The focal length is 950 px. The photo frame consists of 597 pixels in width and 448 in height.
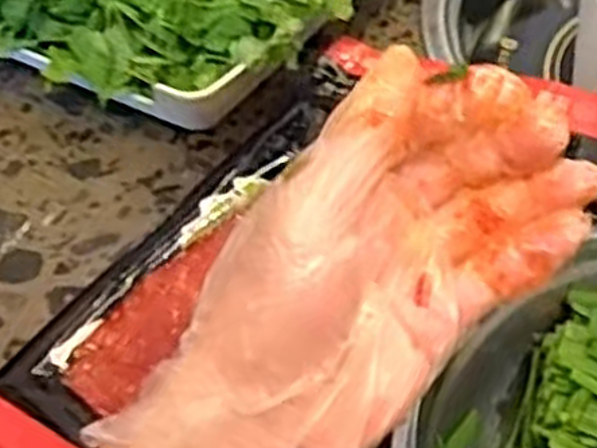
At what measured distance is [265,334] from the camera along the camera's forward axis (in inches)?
9.73

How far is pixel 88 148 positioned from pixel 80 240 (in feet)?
0.211

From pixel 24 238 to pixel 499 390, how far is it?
0.764ft

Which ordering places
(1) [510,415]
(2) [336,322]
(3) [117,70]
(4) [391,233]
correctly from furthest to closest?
(3) [117,70] > (1) [510,415] > (4) [391,233] > (2) [336,322]

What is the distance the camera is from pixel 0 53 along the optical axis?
51.7 cm

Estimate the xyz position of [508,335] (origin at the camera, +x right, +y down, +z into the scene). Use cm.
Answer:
(8.3, 4.4, 37.3)

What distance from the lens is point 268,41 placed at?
1.540 feet

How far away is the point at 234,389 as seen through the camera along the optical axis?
25.0cm

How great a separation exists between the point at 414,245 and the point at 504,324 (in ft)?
0.302

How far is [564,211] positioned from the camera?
291 millimetres

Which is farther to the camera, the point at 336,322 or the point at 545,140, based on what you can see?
the point at 545,140

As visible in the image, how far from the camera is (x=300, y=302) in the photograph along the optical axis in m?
0.245

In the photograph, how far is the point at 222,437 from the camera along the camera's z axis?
0.824 ft

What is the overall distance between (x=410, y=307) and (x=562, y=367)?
9.4 centimetres

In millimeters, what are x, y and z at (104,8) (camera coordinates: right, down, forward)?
(-97, -109, 483)

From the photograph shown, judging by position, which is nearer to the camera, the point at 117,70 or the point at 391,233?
the point at 391,233

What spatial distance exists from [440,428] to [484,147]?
0.349ft

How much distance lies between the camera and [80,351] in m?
0.375

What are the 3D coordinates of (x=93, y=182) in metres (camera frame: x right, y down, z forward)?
(-0.102, -0.022, 0.488)

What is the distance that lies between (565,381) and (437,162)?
105 millimetres

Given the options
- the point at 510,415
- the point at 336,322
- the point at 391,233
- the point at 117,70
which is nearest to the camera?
the point at 336,322

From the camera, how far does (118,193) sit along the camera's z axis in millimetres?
482
